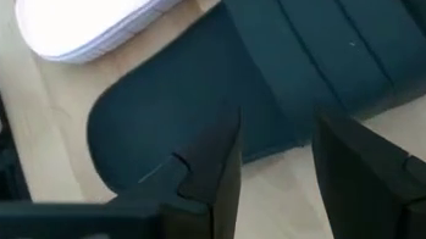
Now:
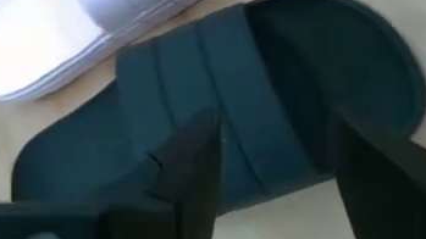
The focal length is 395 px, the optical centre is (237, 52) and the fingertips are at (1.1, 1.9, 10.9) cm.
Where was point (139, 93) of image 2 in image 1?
[256, 13]
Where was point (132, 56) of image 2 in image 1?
out of view
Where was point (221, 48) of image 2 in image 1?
out of view
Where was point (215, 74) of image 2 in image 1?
out of view
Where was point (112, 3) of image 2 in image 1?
out of view
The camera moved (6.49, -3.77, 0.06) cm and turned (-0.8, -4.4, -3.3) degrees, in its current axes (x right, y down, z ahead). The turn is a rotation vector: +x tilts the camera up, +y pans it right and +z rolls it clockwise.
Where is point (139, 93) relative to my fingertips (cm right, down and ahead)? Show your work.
In image 1: (256, 13)
Lens distortion: small
With the camera's turn undone = (256, 13) rotated by (0.8, 4.4, 3.3) degrees = (289, 9)
Parallax in x = 289 - 139 = 150 px
Pixels from centre = 289 - 237 = 52 px
Depth = (focal length * move right - pixels from centre * move ahead) / parallax = (395 * 6.49 - 52 * 0.06) / 150 = (2563.55 - 3.12) / 150 = 2560.43 / 150 = 17.1 cm
Right of the camera = (x - centre x) * depth / focal length = (139 - 237) * 17.1 / 395 = -4.2 cm
Down from the camera = (y - centre y) * depth / focal length = (93 - 52) * 17.1 / 395 = 1.8 cm
Offset = (right, down, depth) - fingertips = (-4.2, 1.8, 17.1) - (1.1, 1.9, 10.9) = (-5.3, -0.1, 6.2) cm
Between the fingers? no
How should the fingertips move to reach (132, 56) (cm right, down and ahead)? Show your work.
In image 1: out of view, so can't triangulate
Estimated depth ≈ 18.3 cm
Right of the camera = (x - centre x) * depth / focal length = (132 - 237) * 18.3 / 395 = -4.9 cm
Down from the camera = (y - centre y) * depth / focal length = (56 - 52) * 18.3 / 395 = 0.2 cm
Offset = (right, down, depth) - fingertips = (-4.9, 0.2, 18.3) - (1.1, 1.9, 10.9) = (-6.0, -1.7, 7.4) cm
Between the fingers? no
